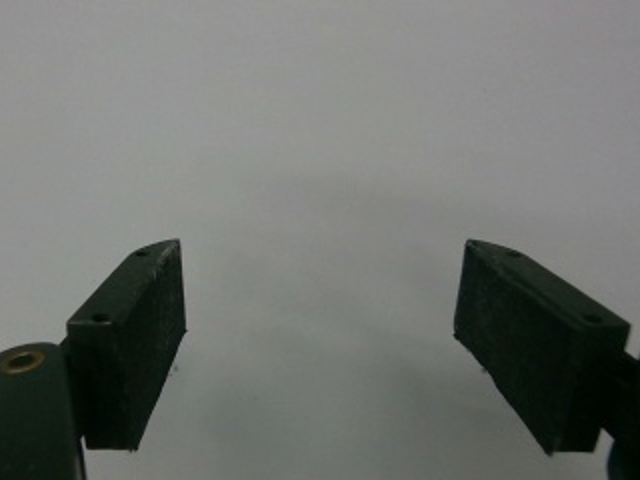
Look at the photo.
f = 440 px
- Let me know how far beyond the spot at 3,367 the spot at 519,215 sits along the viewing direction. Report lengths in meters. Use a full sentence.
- Depth-wise, the spot at 519,215 exceeds the spot at 3,367 by 0.096 meters.
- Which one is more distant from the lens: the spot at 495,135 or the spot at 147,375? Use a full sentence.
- Ranking the spot at 495,135 and the spot at 147,375 by depth, the farther comes out as the spot at 495,135.
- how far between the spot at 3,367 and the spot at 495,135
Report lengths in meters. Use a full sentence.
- Taking depth into account, the spot at 3,367 and the spot at 495,135 are 0.177 meters apart.
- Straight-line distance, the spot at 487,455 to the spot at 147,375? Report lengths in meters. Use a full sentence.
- In the real scene, the spot at 487,455 and the spot at 147,375 are separated by 0.083 meters, point to point.
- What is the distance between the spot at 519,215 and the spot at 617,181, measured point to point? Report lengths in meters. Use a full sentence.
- Measured in 3D, the distance from the spot at 519,215 to the spot at 617,181 is 0.043 meters.
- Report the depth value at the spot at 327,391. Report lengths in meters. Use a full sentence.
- As far as I can tell, the spot at 327,391 is 0.115 meters from the camera.
